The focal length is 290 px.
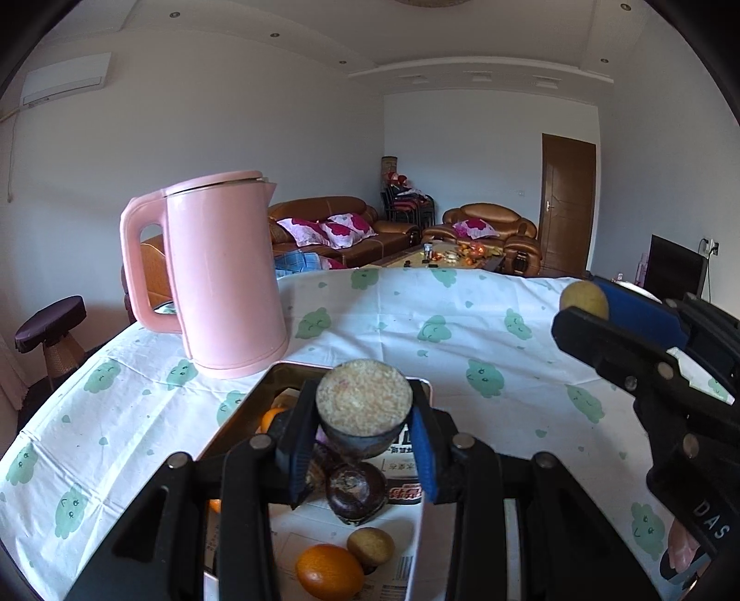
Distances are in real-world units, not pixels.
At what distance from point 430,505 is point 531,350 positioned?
276 millimetres

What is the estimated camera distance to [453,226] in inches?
132.94

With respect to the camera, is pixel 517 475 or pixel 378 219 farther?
pixel 378 219

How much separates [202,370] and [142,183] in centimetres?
225.5

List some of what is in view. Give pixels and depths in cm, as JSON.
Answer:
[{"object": "cloth", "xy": [462, 323], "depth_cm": 41.2}, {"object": "wooden door", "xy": [567, 203], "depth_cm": 309.0}]

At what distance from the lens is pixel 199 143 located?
1.84m

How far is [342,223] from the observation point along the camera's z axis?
9.427 feet

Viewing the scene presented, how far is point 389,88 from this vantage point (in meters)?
3.49

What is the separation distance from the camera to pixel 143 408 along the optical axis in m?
0.24

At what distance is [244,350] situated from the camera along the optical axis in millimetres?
303

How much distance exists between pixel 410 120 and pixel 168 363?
489.1 cm

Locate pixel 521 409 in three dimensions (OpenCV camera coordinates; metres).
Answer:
(0.163, 0.096, 0.245)

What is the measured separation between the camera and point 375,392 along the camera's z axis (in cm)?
10.2

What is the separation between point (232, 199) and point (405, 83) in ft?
15.26

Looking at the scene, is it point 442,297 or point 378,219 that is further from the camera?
point 378,219

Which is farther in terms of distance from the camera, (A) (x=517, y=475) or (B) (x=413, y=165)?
(B) (x=413, y=165)

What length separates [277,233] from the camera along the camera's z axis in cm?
236.1

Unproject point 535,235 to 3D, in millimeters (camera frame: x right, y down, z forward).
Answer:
(2330, -1085, 3182)
